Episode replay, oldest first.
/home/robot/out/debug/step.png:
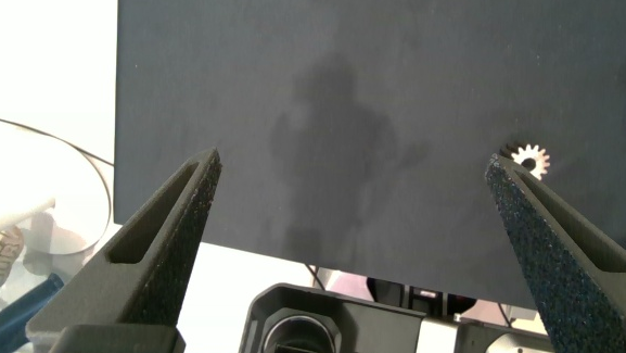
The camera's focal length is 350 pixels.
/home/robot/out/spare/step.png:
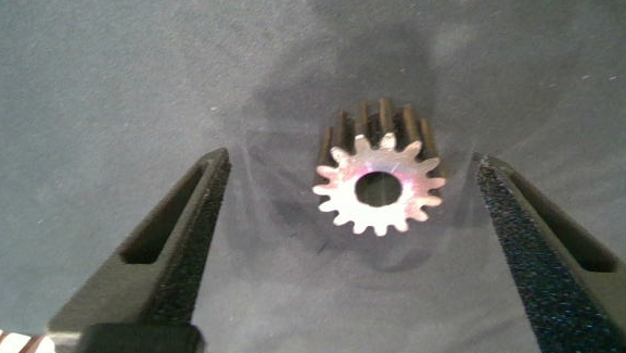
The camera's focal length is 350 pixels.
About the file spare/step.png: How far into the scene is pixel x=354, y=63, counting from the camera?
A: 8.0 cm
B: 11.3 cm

B

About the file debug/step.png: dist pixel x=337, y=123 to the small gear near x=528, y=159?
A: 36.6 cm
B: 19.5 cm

B

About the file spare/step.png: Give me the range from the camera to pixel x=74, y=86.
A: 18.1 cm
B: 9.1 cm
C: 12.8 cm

C

